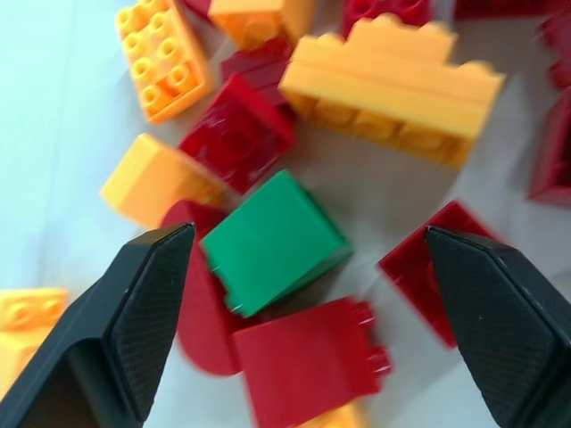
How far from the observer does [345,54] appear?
0.107m

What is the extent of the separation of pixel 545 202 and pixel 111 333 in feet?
0.385

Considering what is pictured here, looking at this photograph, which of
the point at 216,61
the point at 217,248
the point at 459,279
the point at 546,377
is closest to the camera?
the point at 546,377

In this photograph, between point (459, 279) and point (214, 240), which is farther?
point (214, 240)

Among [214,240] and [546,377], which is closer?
[546,377]

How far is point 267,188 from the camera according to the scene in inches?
4.42

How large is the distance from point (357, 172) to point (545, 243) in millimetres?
62

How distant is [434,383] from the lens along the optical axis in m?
0.106

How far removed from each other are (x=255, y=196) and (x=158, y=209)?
46mm

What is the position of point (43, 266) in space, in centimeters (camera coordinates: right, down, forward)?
(-13.4, 2.8, 19.3)

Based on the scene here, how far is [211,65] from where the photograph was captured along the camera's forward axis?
0.511ft

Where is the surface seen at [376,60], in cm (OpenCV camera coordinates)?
(2.7, -4.6, 10.3)

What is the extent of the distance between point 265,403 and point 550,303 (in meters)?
0.078

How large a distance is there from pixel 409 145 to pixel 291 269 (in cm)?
5.6

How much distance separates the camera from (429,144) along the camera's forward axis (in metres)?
0.107

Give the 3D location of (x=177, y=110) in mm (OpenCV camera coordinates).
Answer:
(-46, -45, 150)

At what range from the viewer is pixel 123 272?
6.8 cm

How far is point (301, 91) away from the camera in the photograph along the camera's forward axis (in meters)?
0.110

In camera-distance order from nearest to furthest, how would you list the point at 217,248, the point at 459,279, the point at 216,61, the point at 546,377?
the point at 546,377 < the point at 459,279 < the point at 217,248 < the point at 216,61

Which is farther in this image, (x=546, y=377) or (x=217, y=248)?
(x=217, y=248)

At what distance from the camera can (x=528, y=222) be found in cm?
10.6

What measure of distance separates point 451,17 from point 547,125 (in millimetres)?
51

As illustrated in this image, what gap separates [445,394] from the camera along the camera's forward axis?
10.4cm
